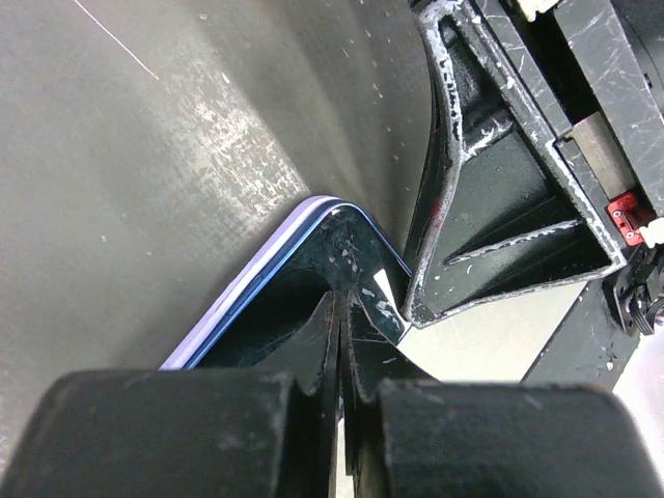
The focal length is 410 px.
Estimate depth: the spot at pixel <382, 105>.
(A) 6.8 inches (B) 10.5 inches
A
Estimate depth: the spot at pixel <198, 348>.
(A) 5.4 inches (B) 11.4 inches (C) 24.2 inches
A
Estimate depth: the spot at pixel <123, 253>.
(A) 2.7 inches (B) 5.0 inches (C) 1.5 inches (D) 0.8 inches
B
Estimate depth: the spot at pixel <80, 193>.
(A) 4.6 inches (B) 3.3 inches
A
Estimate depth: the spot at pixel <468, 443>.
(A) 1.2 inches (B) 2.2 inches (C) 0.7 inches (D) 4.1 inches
A
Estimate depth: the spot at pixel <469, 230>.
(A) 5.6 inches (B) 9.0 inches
A
